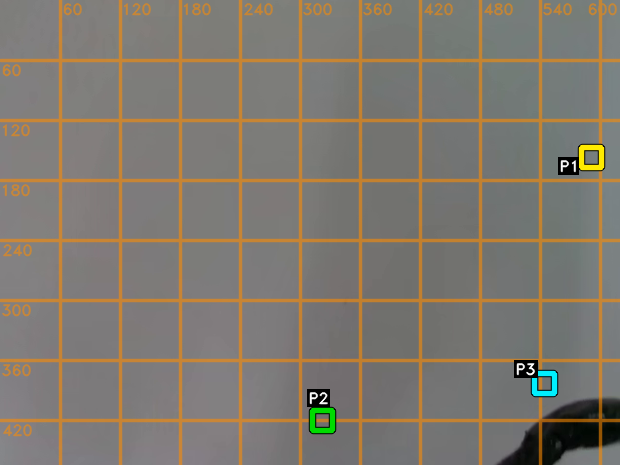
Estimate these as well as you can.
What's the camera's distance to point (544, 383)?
21.9 in
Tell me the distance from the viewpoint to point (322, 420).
19.5 in
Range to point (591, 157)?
21.8 in
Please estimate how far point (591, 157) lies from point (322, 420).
13.4 in
